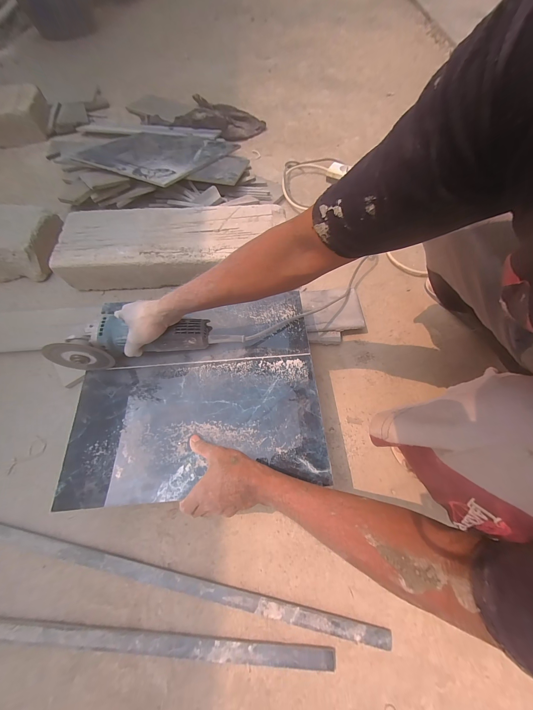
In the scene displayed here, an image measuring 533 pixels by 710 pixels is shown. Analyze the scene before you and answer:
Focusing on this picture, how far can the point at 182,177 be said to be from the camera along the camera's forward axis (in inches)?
30.79

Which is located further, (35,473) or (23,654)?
(35,473)

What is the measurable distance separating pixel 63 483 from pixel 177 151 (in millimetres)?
1037

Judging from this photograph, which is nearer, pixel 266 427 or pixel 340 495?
pixel 340 495

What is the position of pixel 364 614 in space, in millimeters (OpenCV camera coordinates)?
(164, 434, 430)

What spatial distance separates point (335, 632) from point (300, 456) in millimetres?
278

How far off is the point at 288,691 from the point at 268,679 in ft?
0.108

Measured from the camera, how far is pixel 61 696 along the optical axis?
0.394 meters

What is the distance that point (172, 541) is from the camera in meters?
0.470

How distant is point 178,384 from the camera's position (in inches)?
19.12

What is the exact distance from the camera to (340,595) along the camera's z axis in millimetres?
438

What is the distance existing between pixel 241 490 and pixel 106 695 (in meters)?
0.388

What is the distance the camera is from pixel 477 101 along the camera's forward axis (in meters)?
0.165

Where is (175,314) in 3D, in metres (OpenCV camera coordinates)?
(-0.147, -0.065, 0.417)

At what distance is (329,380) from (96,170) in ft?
3.150

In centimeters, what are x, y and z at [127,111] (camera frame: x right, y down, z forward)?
(-61.6, -108.0, 114.4)

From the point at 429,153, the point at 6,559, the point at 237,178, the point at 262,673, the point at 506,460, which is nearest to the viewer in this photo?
the point at 506,460

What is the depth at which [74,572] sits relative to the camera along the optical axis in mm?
459

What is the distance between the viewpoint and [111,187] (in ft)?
2.595

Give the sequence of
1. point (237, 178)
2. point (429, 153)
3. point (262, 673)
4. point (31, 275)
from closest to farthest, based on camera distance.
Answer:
point (429, 153) → point (262, 673) → point (31, 275) → point (237, 178)

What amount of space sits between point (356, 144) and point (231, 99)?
27.44 inches

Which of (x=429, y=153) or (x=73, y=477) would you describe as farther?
(x=73, y=477)

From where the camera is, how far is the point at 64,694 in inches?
15.51
